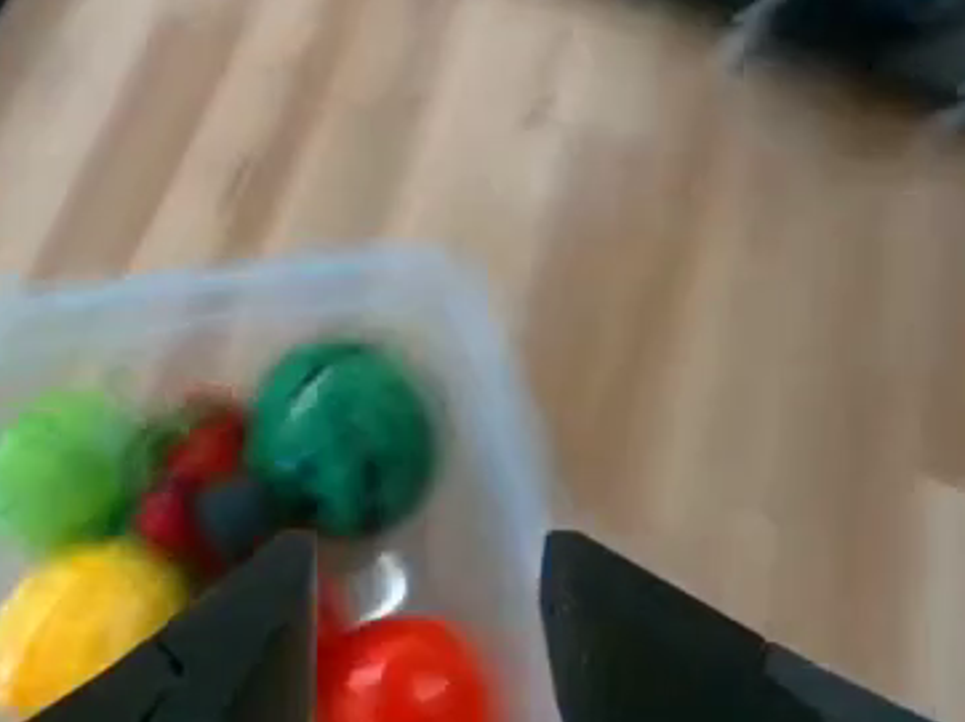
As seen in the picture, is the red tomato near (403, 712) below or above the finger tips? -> below
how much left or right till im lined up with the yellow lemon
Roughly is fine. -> 8 cm left
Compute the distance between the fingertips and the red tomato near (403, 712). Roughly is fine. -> 12 cm
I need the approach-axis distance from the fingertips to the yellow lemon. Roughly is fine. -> 10 cm
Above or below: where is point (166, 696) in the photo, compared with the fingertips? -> below
